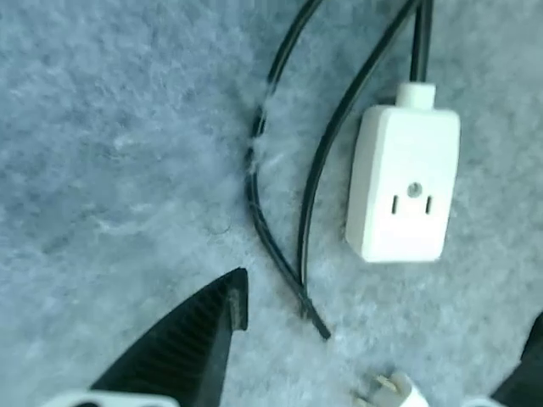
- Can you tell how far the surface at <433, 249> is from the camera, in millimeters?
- 124 mm
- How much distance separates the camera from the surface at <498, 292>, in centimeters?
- 15.7 cm
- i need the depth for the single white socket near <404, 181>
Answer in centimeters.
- 11.6 cm
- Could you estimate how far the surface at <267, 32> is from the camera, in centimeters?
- 11.8 cm
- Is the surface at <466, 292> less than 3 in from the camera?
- No
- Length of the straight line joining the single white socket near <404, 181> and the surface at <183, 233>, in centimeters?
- 7.4 cm
